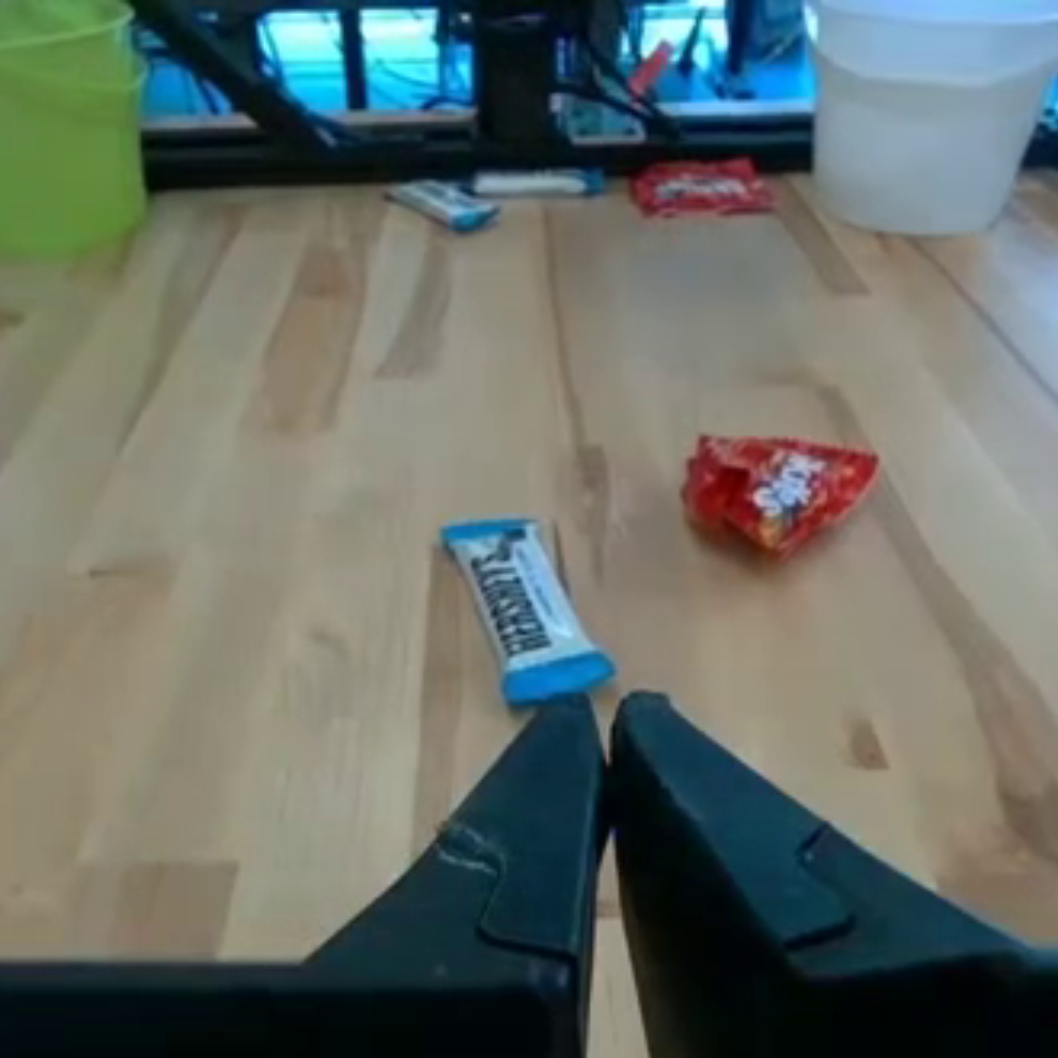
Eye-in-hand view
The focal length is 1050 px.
[request] The white bucket seen at (934, 68) should sit in the middle of the final image. Adding canvas is not allowed, only trimming: which side, left or right?
(a) right (b) left
[reply] b
[request] To find the lime green bucket seen at (17, 75) in a copy of this photo flipped top-to-bottom, should you look on the left or right?
(a) right (b) left
[reply] b
